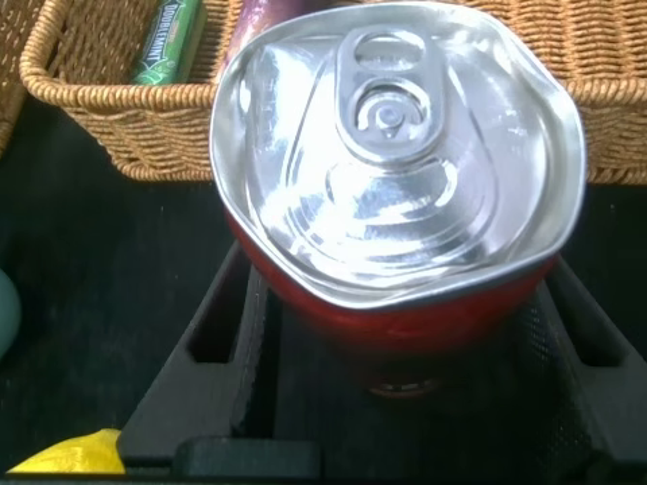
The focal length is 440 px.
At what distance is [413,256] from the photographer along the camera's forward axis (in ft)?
0.251

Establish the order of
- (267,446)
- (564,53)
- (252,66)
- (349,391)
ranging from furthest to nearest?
(564,53), (349,391), (252,66), (267,446)

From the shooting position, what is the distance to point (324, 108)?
8.6 cm

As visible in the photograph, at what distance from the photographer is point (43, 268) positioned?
0.237 metres

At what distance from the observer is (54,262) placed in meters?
0.238

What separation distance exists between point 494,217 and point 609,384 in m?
0.041

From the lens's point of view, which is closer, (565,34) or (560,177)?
(560,177)

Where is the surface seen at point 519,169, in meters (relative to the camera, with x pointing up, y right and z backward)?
(0.014, 0.037, -0.079)

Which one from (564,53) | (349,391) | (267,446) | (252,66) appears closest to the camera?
(267,446)

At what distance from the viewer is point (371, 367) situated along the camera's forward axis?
11.1 centimetres

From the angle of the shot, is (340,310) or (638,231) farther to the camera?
(638,231)

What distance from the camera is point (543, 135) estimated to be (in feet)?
0.264

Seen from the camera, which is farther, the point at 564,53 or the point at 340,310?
the point at 564,53

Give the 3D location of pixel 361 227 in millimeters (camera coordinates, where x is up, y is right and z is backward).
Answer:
(3, 7, -79)

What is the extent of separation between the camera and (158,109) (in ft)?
0.612

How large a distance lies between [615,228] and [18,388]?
0.287 m

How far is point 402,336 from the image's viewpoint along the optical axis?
85 mm

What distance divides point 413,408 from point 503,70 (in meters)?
0.141

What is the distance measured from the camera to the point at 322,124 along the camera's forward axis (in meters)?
0.085

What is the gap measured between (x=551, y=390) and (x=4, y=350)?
24.2 centimetres

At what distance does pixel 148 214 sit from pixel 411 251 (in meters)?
0.196

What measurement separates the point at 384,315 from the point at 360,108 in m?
0.040

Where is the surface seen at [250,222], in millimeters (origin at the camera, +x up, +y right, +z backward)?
(4, -13, -83)
